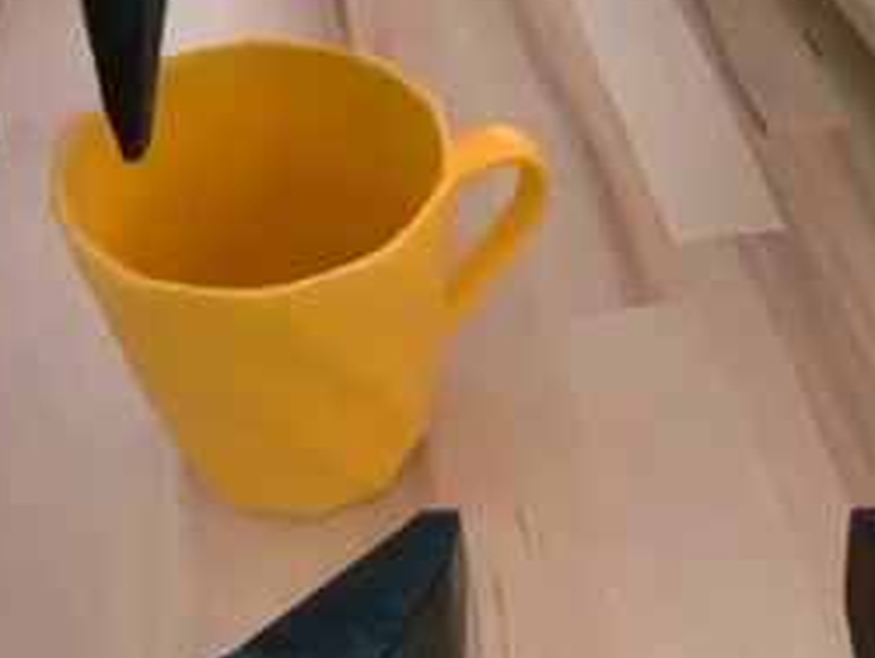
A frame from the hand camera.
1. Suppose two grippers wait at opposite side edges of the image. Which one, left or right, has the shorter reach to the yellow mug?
left
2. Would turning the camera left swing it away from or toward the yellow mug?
toward
